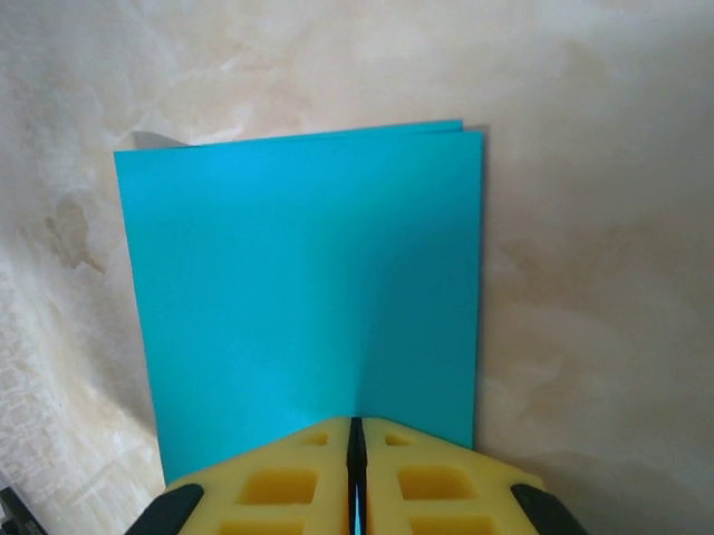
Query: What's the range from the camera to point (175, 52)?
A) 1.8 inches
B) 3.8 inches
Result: B
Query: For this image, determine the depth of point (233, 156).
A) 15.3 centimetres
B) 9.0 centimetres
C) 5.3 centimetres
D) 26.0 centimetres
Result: B
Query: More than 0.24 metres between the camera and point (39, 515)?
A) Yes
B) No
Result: A
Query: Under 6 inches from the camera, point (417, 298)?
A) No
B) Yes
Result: B
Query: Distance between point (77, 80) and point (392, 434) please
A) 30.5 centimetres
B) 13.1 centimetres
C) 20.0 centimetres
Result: B
